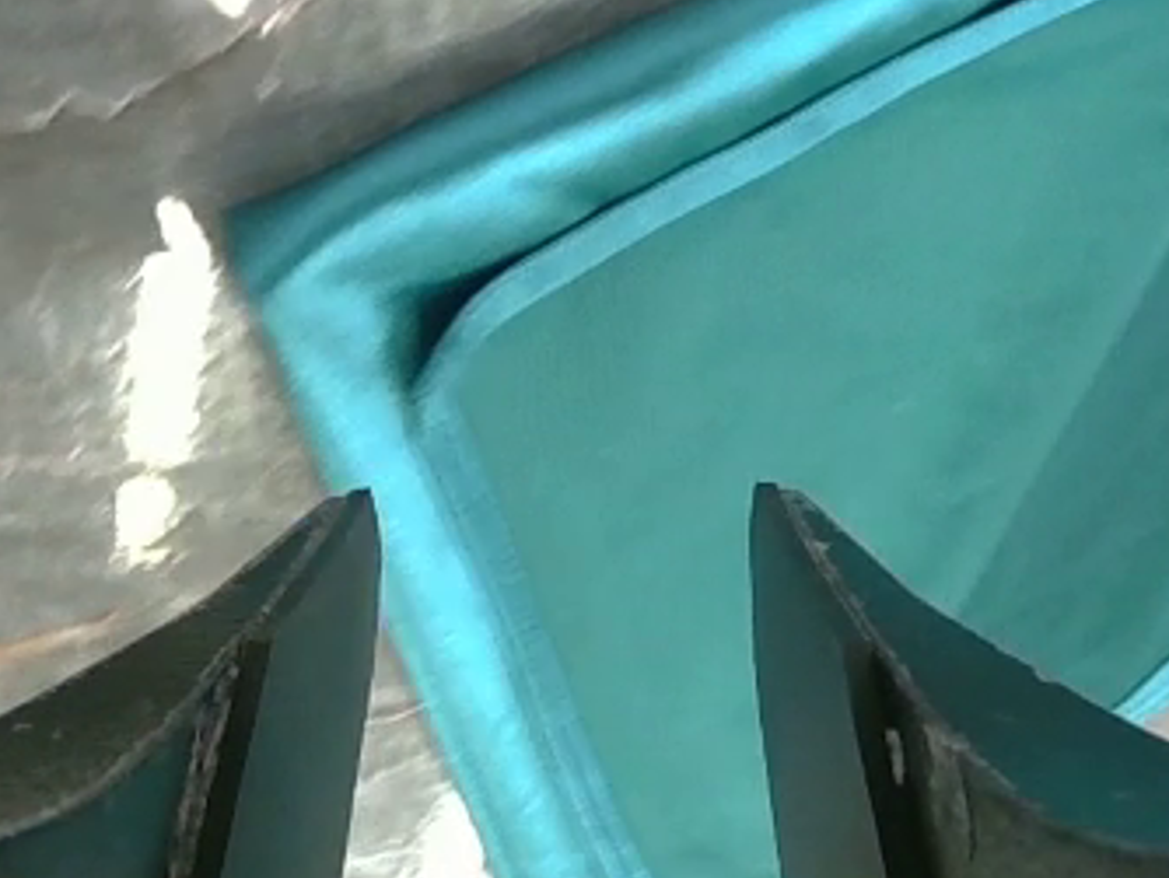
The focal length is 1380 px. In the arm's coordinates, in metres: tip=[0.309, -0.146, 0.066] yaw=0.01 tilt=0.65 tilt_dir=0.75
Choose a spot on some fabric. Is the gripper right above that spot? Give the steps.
Fabric: at (971, 225)
Spot straight below the gripper: (389, 352)
Gap right in the image ≈ 0.115 m
Gap up in the image ≈ -0.006 m (measured in the arm's xy plane; from this camera angle, the point appears above the landing spot)
Image right, in the arm's axes = (cos(yaw), sin(yaw)) = (cos(0.01), sin(0.01)) = (1.000, 0.010)
Image up, in the arm's axes = (-sin(yaw), cos(yaw)) = (-0.010, 1.000)
Move = gap right · image right + gap up · image up = 0.115 · (1.000, 0.010) + (-0.006) · (-0.010, 1.000) = (0.115, -0.005) m
New position = tip + move = (0.309, -0.146) + (0.115, -0.005) = (0.424, -0.151) m
Distance to move = √(0.115² + (-0.005)²) = 0.115 m
Lined up (within 0.02 m)? 0.115 ≥ 0.02, so no
